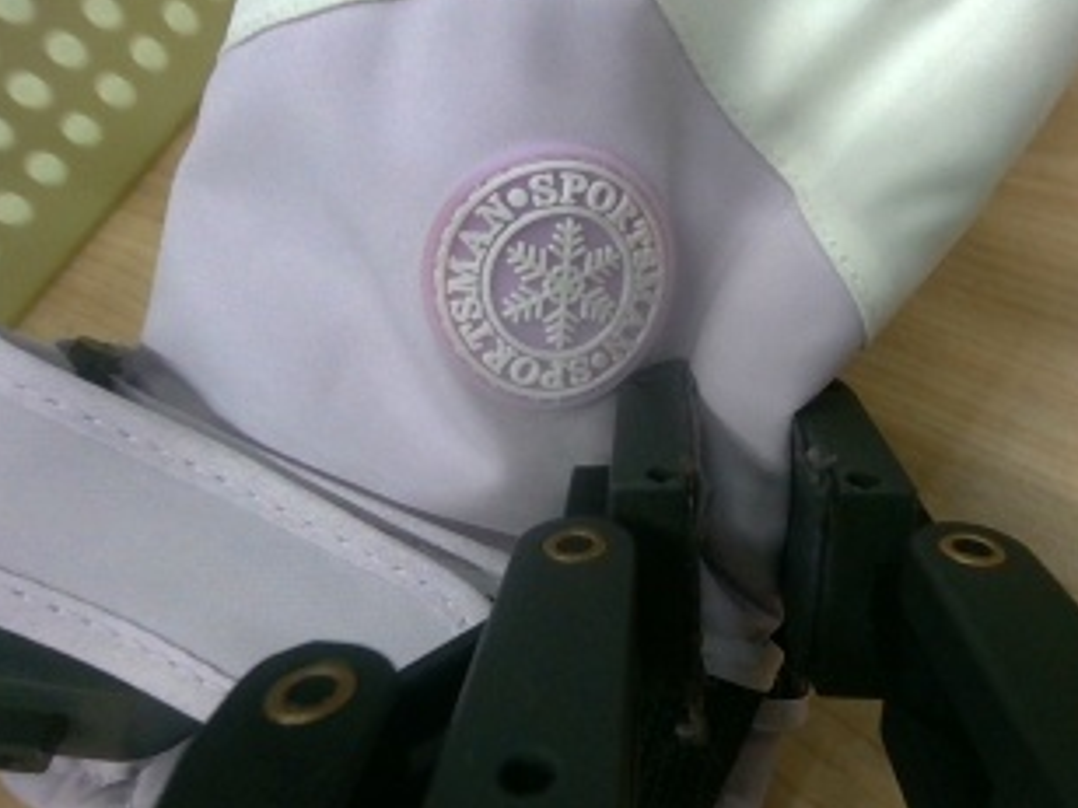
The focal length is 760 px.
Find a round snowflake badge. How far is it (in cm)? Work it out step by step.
Location: (554, 295)
Edge pixels: (549, 159), (549, 400)
Size in the image = 400 - 159 = 241 px
Physical size: about 2.8 cm
Distance from the camera = focal length * physical size / size in the image = 760 * 2.8 / 241 = 8.8 cm
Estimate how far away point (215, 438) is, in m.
0.09
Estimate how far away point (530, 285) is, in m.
0.09
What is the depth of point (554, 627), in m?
0.06
